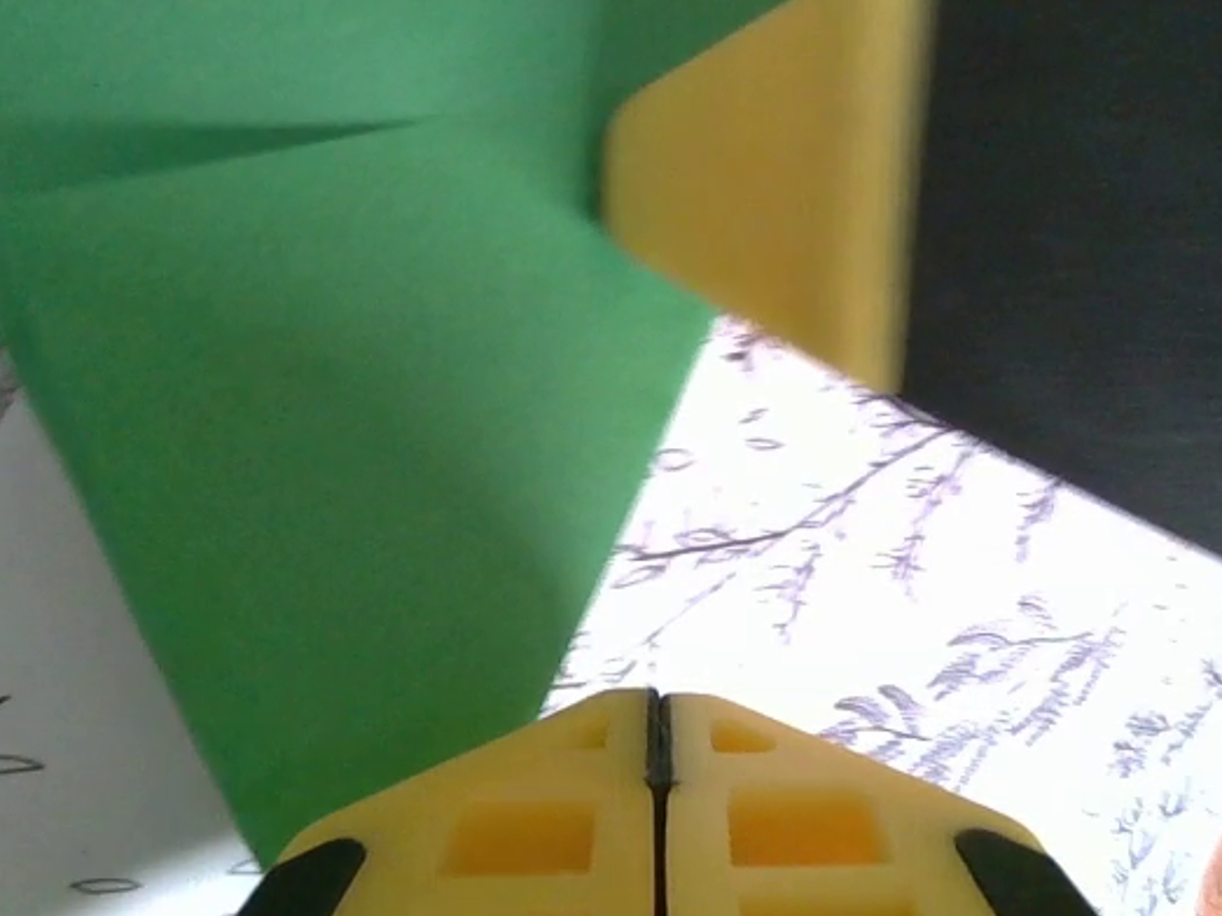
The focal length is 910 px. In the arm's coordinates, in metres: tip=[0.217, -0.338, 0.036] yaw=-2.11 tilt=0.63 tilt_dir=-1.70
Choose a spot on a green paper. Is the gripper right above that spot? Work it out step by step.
Green paper: pixel (330, 358)
Going straight down, the gripper lands at: (561, 656)
Gap right in the picture ≈ -0.024 m
Gap up in the picture ≈ 0.040 m
Picture right, in the arm's axes = (cos(yaw), sin(yaw)) = (cos(-2.11), sin(-2.11)) = (-0.513, -0.858)
Picture up, in the arm's axes = (-sin(yaw), cos(yaw)) = (0.858, -0.513)
Move = gap right · picture right + gap up · picture up = -0.024 · (-0.513, -0.858) + 0.040 · (0.858, -0.513) = (0.047, 0.000) m
Goal = tip + move = (0.217, -0.338) + (0.047, 0.000) = (0.264, -0.338) m
Distance to move = √(0.047² + 0.000²) = 0.047 m
Lined up (within 0.02 m)? 0.047 ≥ 0.02, so no
